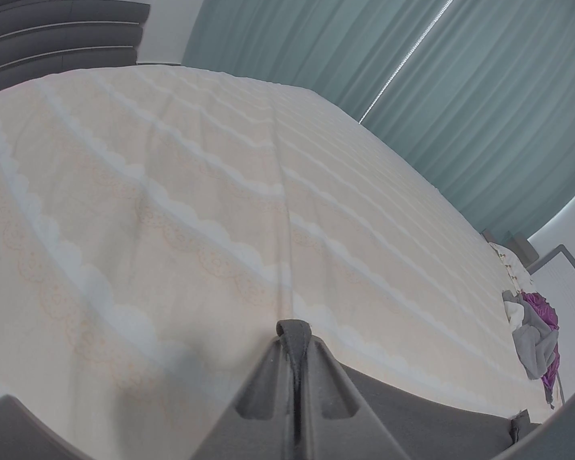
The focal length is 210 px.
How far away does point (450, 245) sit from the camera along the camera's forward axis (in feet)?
1.397

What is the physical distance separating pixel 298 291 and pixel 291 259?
0.026 metres

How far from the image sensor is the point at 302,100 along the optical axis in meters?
0.647

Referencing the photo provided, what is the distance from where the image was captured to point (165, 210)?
13.5 centimetres

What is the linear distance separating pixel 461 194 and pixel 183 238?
1742 mm

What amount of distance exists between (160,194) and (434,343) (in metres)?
0.297

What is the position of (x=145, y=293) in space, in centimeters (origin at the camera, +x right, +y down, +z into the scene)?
(-7.5, 3.3, 9.6)

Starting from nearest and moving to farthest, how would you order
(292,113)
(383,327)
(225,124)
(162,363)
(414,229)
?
(162,363)
(383,327)
(225,124)
(414,229)
(292,113)

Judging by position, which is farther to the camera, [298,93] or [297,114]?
[298,93]

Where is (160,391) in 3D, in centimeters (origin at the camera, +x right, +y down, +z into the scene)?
(-5.8, 7.3, 7.1)

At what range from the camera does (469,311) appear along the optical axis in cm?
27.2

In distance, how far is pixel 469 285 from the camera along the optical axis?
0.343m

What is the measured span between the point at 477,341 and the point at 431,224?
290mm

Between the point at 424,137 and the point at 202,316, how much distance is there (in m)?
1.556

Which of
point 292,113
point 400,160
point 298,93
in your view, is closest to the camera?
point 292,113

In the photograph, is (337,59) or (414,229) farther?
(337,59)

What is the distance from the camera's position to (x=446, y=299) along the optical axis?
250mm

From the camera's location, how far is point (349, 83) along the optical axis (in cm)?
117.0

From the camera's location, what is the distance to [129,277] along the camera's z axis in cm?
9.6

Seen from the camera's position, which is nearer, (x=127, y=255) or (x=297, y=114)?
(x=127, y=255)

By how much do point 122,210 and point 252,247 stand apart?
0.094 m

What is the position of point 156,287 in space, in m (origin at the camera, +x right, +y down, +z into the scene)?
(-0.071, 0.031, 0.101)

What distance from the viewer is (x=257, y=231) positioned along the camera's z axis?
16.2cm
